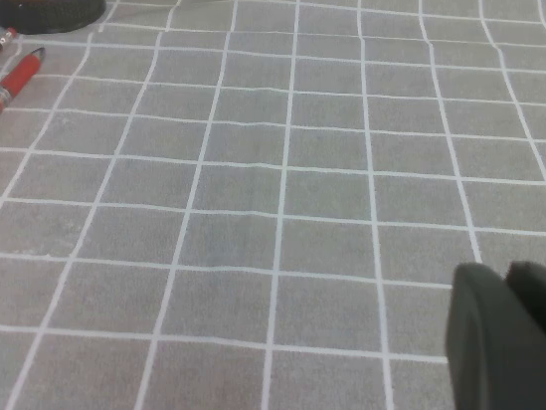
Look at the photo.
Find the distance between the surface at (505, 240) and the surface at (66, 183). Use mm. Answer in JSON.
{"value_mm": 229}

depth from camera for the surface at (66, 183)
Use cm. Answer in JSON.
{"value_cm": 32.3}

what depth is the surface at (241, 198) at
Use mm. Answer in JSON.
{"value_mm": 317}

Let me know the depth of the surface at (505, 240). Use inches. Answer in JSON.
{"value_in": 11.8}

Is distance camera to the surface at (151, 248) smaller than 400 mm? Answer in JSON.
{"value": true}

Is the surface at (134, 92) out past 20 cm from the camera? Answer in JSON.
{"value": true}

